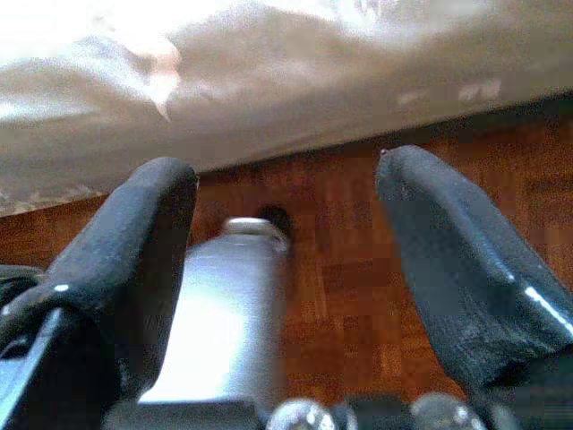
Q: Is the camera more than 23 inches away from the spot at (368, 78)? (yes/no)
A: No.
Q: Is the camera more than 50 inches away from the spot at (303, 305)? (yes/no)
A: No.
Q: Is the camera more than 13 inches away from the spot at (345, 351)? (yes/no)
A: Yes.
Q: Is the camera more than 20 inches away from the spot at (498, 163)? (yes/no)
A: Yes.
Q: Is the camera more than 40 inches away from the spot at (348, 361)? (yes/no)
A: No.
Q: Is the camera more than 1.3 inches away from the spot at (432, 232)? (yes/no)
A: Yes.
